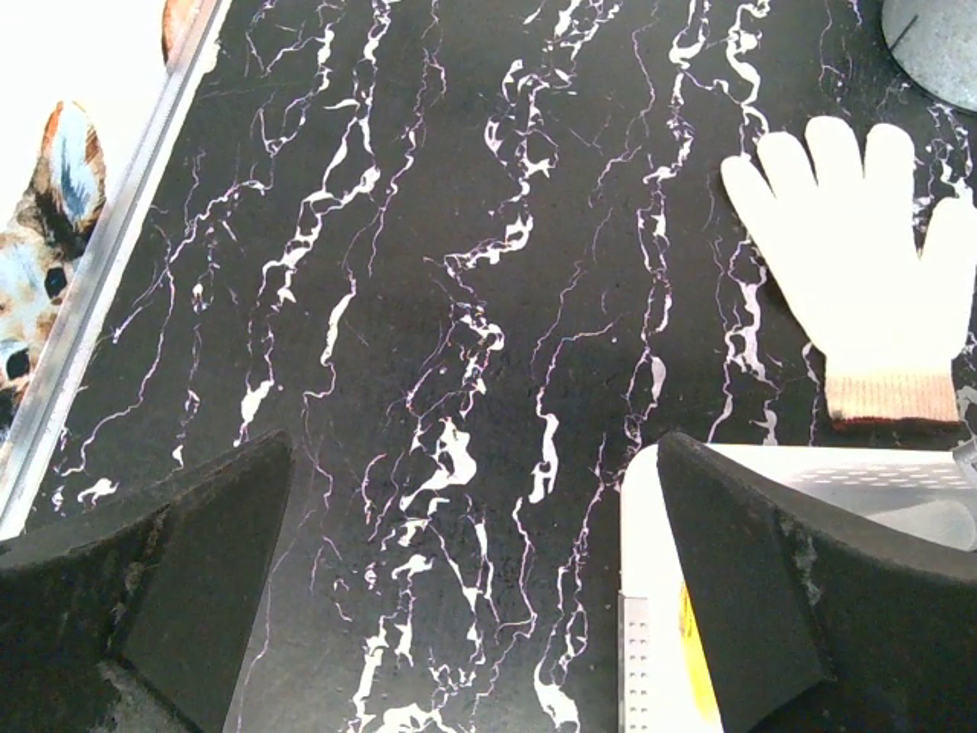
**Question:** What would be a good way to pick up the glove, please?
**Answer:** Gently pinch a fold of its fabric.

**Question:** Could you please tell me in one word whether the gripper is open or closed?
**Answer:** Open

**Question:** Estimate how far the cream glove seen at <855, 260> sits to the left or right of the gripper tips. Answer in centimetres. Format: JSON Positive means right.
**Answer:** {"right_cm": 23.3}

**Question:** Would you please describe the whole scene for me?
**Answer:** A black surface with white marble-like veins fills most of the view, with two dark gripper fingers reaching in from the lower corners. A pale knitted item lies on the right, above a white container with something yellow in it, and part of a grey metallic object shows in the top right corner. On the left is a white panel with a metallic edge and a picture of an animal with large ears.

